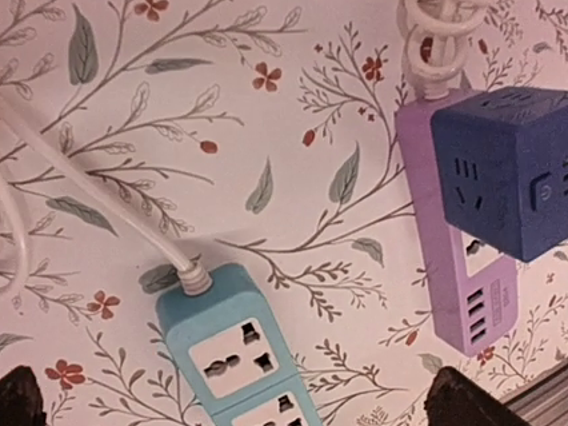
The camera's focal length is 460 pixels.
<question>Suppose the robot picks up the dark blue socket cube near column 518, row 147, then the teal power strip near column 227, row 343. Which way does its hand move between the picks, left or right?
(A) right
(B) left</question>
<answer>(B) left</answer>
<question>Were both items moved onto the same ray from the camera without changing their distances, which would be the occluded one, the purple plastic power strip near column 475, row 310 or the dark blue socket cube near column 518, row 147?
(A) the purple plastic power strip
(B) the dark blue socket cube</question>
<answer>(A) the purple plastic power strip</answer>
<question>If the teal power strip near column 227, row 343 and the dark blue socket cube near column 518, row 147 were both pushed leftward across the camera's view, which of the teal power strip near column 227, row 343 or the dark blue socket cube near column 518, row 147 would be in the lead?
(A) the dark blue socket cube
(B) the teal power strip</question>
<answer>(B) the teal power strip</answer>
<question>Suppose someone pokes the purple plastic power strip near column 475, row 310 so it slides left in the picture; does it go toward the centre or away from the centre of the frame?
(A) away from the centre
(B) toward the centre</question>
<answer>(B) toward the centre</answer>
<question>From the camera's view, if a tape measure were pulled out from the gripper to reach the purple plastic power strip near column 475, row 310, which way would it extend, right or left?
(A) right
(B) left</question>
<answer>(A) right</answer>
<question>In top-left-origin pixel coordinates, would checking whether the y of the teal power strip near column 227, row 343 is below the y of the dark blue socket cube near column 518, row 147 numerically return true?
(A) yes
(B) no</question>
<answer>(B) no</answer>
